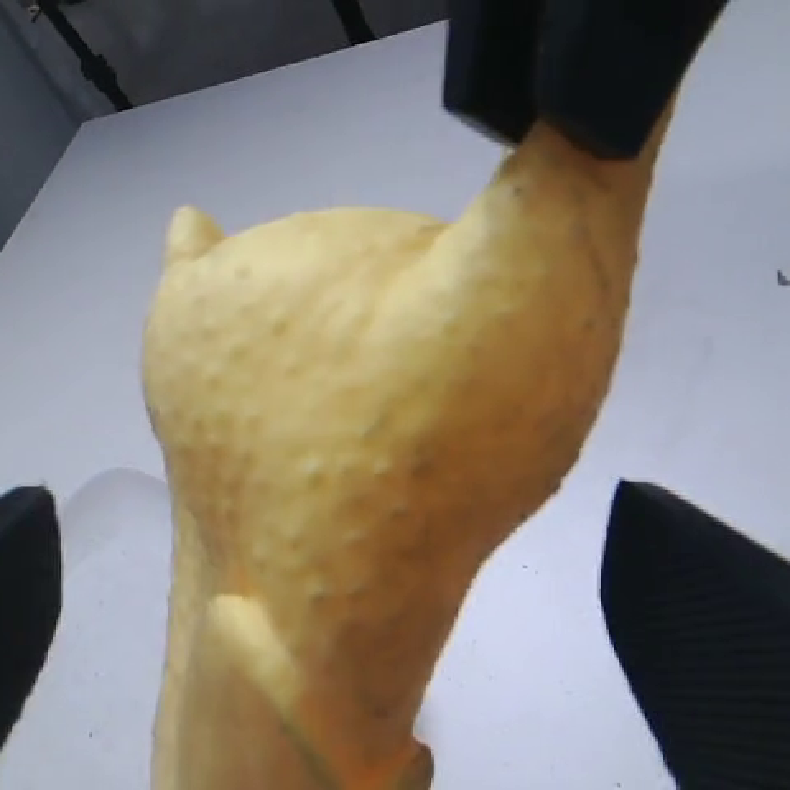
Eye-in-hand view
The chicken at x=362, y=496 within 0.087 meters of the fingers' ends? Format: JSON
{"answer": true}

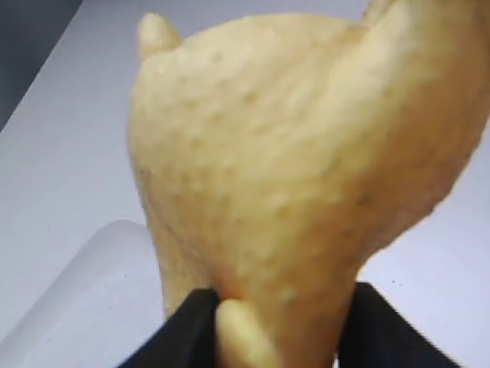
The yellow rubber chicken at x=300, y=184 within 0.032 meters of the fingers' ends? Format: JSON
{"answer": false}

